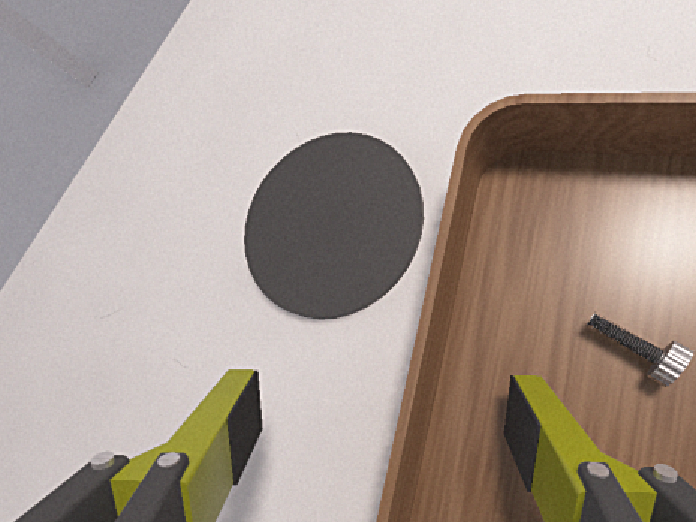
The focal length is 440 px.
**Question:** The coaster located at column 334, row 225 — depth?
**Answer:** 20.5 cm

**Question:** How far off is the spot at column 669, row 33 from whoever took this picture?
**Answer:** 17.2 cm

**Question:** Ranking the bolt located at column 660, row 359 and the spot at column 147, row 20 by distance from the camera, which comes out farther?
**Answer:** the spot at column 147, row 20

**Question:** how far between the tray located at column 663, row 262 and the spot at column 669, row 33
**Answer:** 9.4 cm

**Question:** Which is closer to the camera if you compare the tray located at column 663, row 262 and the spot at column 359, row 412?
**Answer:** the tray located at column 663, row 262

**Question:** The coaster located at column 334, row 225 is how far from the bolt located at column 660, row 359?
**Answer:** 13.7 cm

